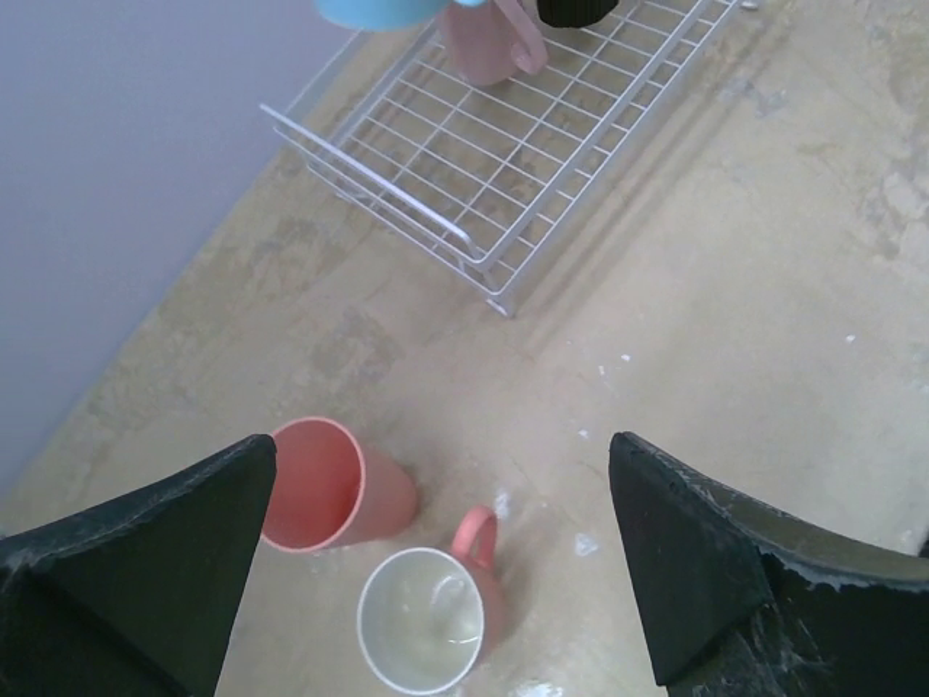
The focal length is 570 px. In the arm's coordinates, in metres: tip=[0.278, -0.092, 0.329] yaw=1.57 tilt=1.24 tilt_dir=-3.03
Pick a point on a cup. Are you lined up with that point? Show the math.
Cup: pixel (430, 606)
Where the gripper would land if it went straight down: (587, 539)
Gap right in the image ≈ -0.126 m
Gap up in the image ≈ -0.046 m
Image right, in the arm's axes = (cos(yaw), sin(yaw)) = (cos(1.57), sin(1.57)) = (0.001, 1.000)
Image up, in the arm's axes = (-sin(yaw), cos(yaw)) = (-1.000, 0.001)
Move = gap right × image right + gap up × image up = -0.126 × (0.001, 1.000) + (-0.046) × (-1.000, 0.001) = (0.046, -0.126) m
Target = tip + move = (0.278, -0.092) + (0.046, -0.126) = (0.324, -0.218) m
Distance to move = √(0.046² + (-0.126)²) = 0.134 m
Lined up (within 0.02 m)? 0.134 ≥ 0.02, so no
